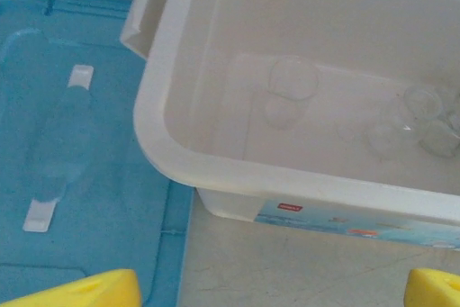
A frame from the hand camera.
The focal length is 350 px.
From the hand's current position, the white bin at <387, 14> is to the right.
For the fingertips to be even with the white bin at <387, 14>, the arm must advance 28 centimetres.
